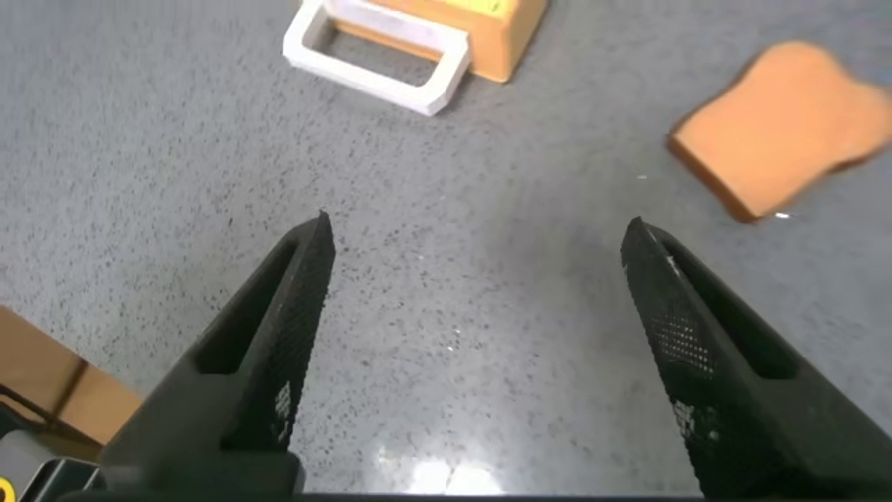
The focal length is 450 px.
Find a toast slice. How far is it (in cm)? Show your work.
Location: (781, 126)
Edges: (716, 192), (851, 76)
Size in the image = √((851 − 716)² + (192 − 76)²) = 178 px
Real size ≈ 11.3 cm
Depth = focal length × real size ÷ size in the image = 450 × 11.3 ÷ 178 = 28.6 cm
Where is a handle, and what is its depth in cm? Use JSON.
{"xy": [377, 53], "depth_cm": 39.0}
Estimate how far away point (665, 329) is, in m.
0.10
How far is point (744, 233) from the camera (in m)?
0.31
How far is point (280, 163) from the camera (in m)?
0.38
